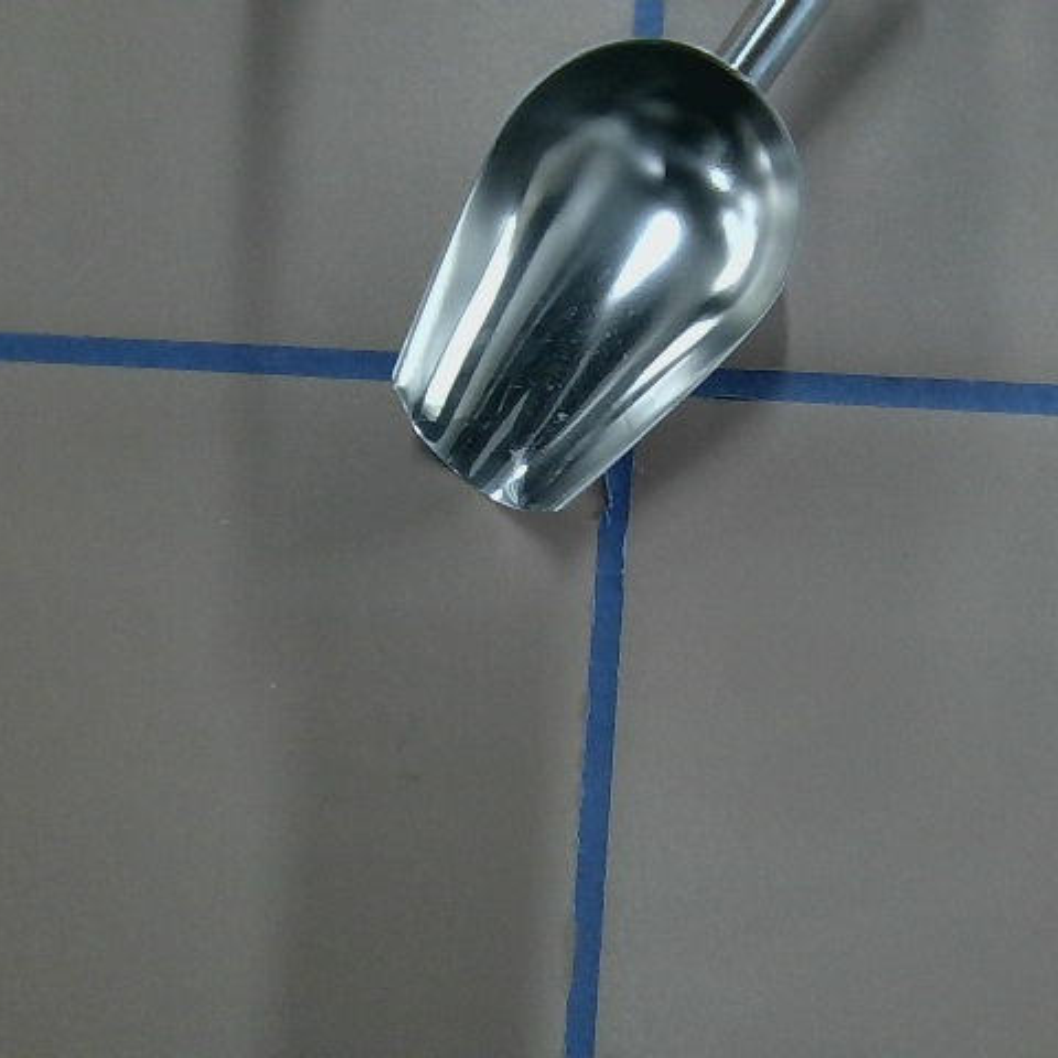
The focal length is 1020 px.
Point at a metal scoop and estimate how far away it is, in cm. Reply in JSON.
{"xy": [622, 243], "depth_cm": 31.6}
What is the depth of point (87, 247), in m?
0.354
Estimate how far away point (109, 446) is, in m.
0.352
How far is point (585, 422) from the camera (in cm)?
32.2
